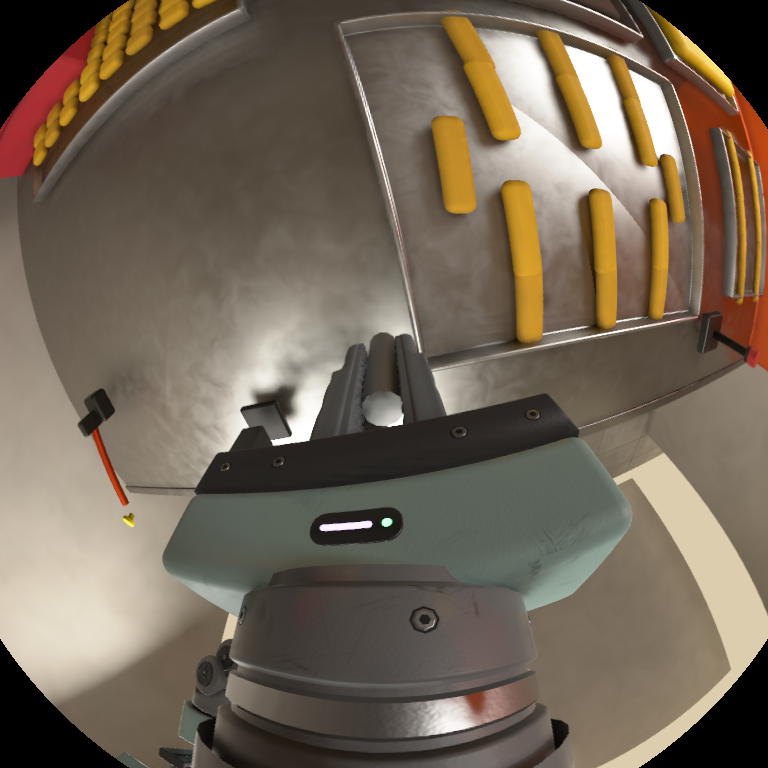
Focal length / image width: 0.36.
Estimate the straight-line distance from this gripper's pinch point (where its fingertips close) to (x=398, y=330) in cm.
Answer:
33.1

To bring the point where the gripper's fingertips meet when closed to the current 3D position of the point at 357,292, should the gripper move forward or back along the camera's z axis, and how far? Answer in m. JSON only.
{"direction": "forward", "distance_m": 0.286}

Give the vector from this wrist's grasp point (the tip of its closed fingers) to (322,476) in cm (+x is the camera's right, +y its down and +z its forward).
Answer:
(-1.5, 4.2, -12.0)

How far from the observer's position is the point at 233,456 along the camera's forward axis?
0.080 metres

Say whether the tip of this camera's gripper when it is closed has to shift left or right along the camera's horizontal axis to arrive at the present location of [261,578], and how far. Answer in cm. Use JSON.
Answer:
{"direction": "left", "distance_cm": 2.3}

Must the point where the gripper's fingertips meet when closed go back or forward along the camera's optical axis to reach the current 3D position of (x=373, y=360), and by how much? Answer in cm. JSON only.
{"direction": "back", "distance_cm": 2.6}

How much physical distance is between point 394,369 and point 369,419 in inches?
1.28

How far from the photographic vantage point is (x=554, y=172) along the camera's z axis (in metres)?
0.335

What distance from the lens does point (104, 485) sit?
2.687 ft

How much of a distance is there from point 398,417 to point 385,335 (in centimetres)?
8.0

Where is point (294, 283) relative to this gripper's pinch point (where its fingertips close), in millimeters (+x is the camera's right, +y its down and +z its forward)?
(-160, -162, 275)

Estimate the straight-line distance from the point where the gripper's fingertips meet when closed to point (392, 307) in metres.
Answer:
0.322

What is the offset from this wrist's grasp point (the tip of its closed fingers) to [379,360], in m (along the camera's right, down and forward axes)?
(-0.002, 0.006, -0.031)

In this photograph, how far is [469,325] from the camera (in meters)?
0.487

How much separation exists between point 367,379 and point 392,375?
1.3 cm

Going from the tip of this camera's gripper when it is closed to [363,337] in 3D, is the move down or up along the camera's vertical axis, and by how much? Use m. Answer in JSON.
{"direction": "up", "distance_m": 0.068}

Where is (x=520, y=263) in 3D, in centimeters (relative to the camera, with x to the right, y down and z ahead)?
(23.0, -20.3, 39.9)

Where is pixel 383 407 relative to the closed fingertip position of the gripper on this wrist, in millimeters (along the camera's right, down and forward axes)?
(0, 30, -56)

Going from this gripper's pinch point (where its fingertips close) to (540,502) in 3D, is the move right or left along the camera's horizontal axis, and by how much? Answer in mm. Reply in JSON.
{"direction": "right", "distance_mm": 30}

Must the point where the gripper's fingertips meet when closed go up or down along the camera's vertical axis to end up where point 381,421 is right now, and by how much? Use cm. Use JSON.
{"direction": "down", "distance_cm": 3.7}
